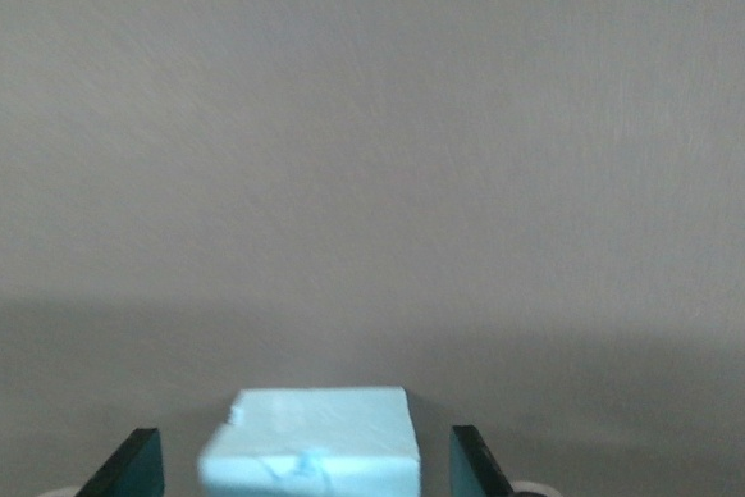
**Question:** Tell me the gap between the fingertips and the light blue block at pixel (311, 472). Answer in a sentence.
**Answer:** Distance from the claw tips to the light blue block at pixel (311, 472) is estimated at 0.024 meters.

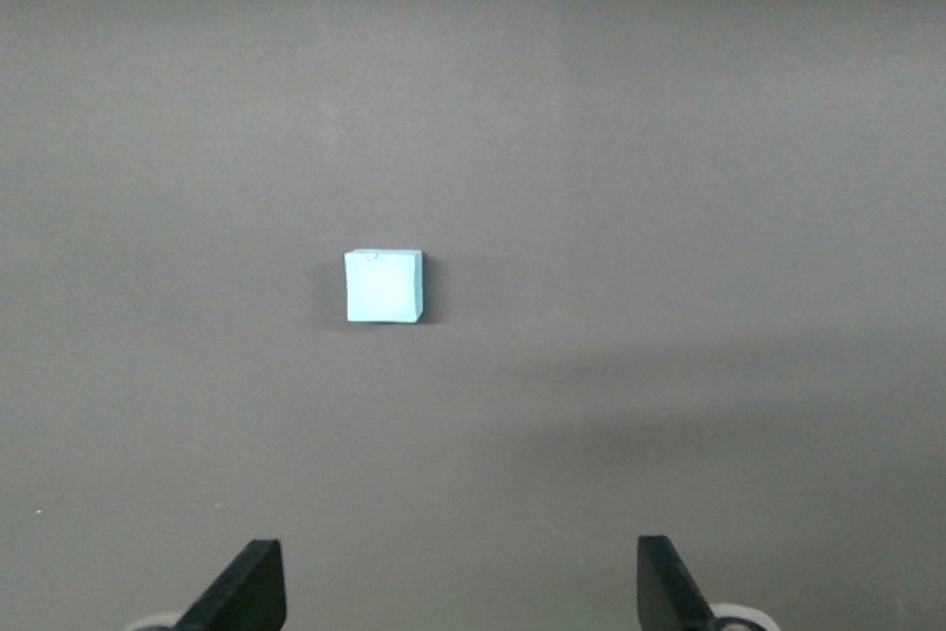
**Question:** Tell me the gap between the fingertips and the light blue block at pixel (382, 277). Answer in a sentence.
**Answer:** Distance from the claw tips to the light blue block at pixel (382, 277) is estimated at 0.389 meters.

